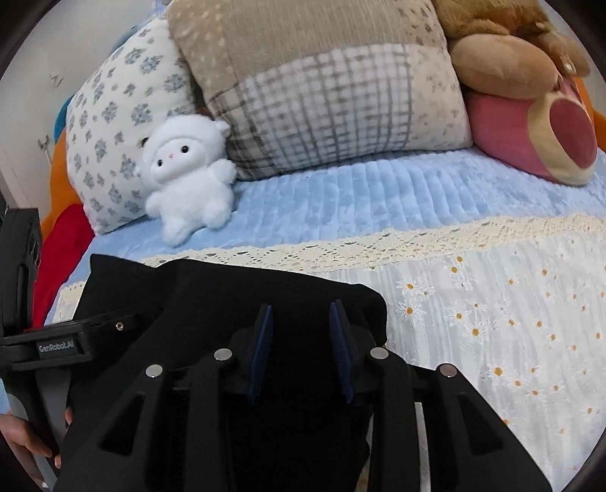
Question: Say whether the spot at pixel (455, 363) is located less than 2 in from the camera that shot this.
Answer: No

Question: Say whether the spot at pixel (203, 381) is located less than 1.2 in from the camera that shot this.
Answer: No

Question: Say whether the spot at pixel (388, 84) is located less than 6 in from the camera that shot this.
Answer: No

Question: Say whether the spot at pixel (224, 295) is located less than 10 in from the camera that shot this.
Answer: Yes

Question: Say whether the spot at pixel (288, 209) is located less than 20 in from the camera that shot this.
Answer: Yes

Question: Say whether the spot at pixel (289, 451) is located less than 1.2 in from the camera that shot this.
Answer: No

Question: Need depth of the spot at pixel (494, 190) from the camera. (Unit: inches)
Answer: 7.8 in

